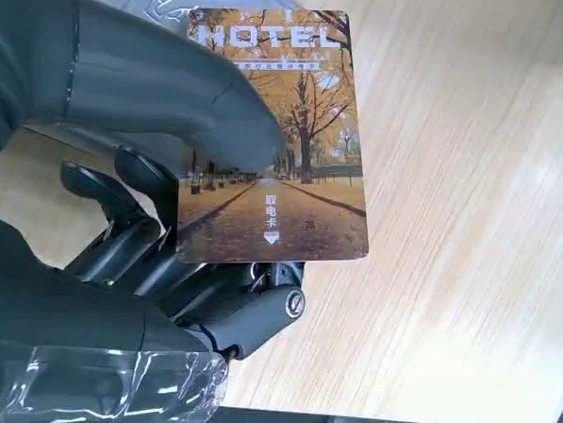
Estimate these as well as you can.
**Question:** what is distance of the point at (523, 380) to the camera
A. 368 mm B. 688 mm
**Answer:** A

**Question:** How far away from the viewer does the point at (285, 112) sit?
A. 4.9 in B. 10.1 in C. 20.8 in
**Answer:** A

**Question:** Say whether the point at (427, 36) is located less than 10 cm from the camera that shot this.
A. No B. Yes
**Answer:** A

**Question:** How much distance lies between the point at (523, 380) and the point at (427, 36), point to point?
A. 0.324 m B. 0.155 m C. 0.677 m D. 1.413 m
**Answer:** A

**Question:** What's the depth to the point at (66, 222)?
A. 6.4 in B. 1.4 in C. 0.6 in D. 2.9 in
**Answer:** A

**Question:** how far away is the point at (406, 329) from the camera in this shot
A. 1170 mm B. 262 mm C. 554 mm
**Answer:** B

